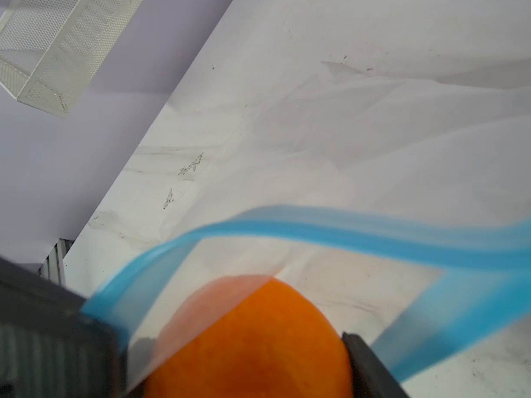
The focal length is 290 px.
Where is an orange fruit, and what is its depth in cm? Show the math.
Position in the image: (253, 365)
Endpoints: (160, 366), (350, 366)
Span in pixels = 350 - 160 = 190 px
Physical span ≈ 5.1 cm
Depth = focal length · physical span / span in pixels = 290 · 5.1 / 190 = 7.8 cm
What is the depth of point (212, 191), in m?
0.350
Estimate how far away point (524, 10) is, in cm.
21.1
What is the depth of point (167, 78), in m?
0.550
